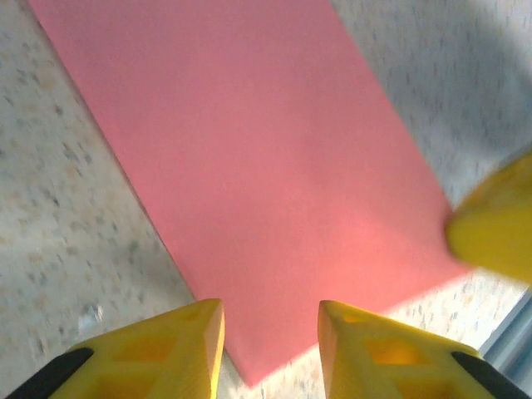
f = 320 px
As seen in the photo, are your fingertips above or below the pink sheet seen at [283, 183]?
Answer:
below
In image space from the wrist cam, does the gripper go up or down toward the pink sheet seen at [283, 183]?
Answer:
up
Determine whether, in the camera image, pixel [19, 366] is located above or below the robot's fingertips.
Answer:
below
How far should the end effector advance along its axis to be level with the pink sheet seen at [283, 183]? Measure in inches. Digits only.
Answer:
2.5
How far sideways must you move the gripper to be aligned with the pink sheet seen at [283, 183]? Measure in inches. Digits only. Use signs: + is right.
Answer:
0.2
